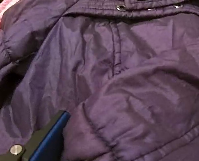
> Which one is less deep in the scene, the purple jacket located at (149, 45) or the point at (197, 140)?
the point at (197, 140)
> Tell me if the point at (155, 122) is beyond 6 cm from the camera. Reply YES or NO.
YES
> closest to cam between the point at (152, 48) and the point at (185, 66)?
the point at (185, 66)
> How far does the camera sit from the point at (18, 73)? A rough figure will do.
~13 cm
